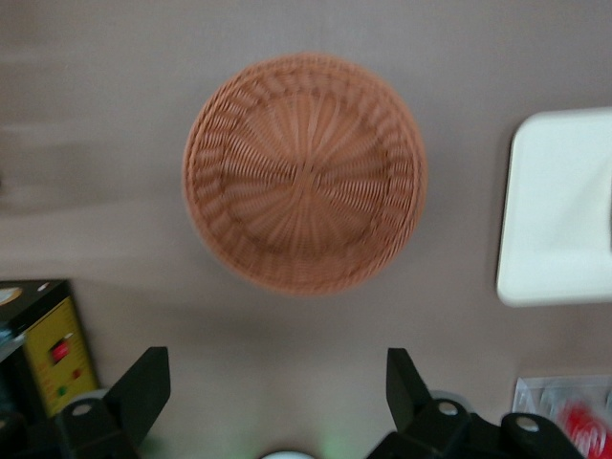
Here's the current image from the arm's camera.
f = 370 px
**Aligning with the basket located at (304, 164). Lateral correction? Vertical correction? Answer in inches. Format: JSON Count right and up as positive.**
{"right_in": 0.3, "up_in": 3.5}

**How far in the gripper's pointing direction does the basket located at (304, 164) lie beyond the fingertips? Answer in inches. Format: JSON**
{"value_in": 13.2}

